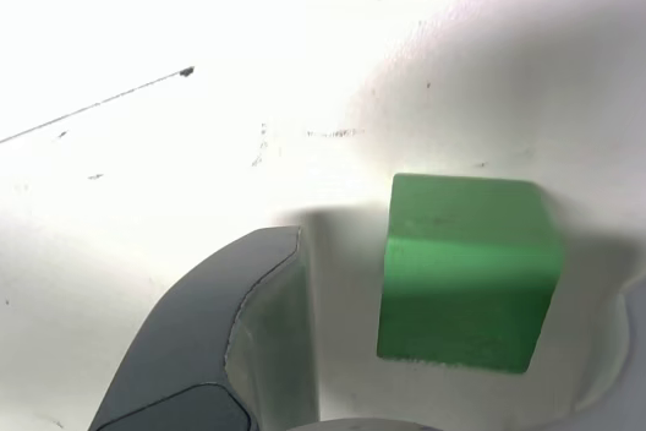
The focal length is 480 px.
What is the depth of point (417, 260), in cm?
11.1
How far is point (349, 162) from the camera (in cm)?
14.5
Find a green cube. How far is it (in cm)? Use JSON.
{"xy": [472, 252], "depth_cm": 10.8}
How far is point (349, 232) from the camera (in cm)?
15.8
